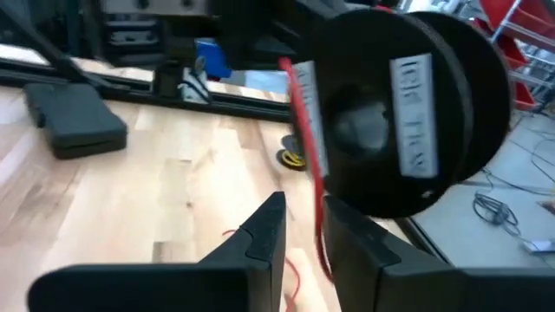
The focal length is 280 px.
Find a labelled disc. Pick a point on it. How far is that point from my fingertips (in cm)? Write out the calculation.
Where the fingertips would meet: at (305, 205), depth ≈ 10.9 cm
Labelled disc: at (484, 66), depth ≈ 8.3 cm
Ahead = object depth - fingertip depth = 8.3 - 10.9 = -2.6 cm
Right of the fingertips ≈ 5.1 cm
Down from the fingertips ≈ -4.6 cm
Straight-line distance = √(ahead² + right² + down²) = √((-2.6)² + 5.1² + (-4.6)²) = 7.3 cm
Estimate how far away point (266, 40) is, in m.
0.145
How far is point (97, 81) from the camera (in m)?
0.500
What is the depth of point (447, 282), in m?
0.040
